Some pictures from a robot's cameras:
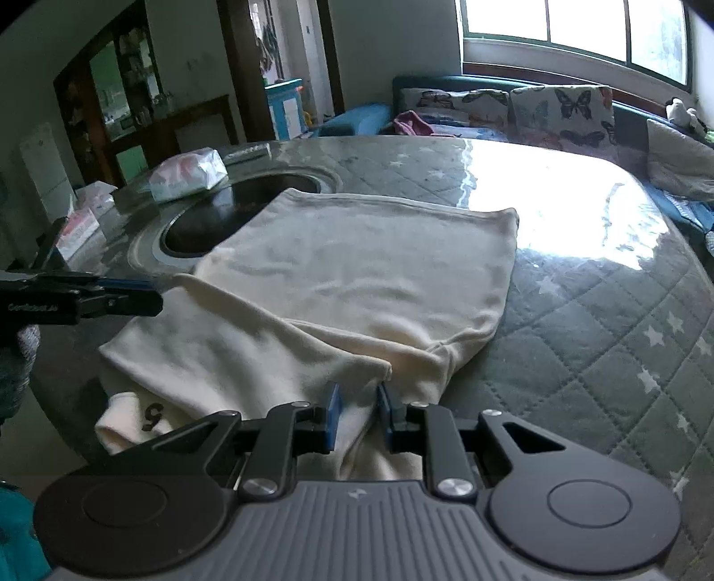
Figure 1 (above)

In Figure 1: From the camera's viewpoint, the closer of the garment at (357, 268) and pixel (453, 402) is pixel (453, 402).
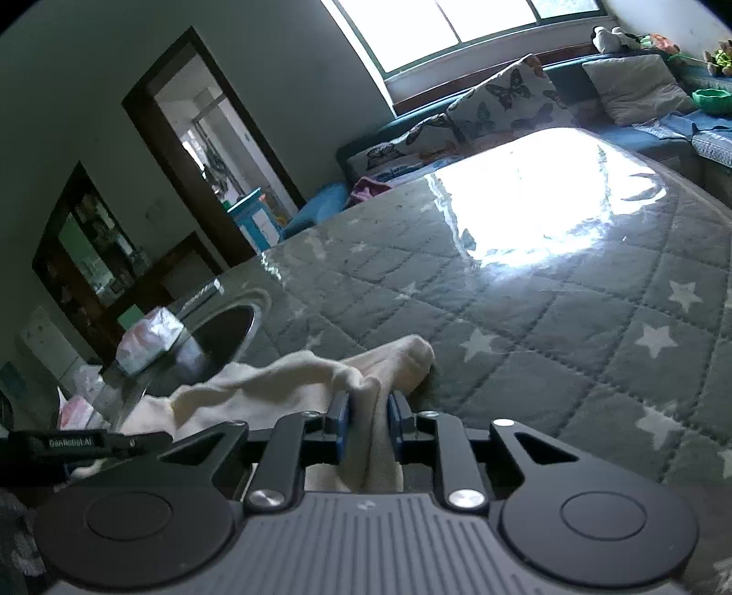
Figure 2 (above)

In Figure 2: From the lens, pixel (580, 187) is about 26.1 cm away.
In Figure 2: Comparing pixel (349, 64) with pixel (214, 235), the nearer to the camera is pixel (349, 64).
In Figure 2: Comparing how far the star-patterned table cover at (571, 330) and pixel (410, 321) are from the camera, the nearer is the star-patterned table cover at (571, 330).
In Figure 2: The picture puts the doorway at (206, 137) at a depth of 361.7 cm.
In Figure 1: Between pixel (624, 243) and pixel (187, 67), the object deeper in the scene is pixel (187, 67).
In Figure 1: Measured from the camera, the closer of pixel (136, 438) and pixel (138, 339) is pixel (136, 438).
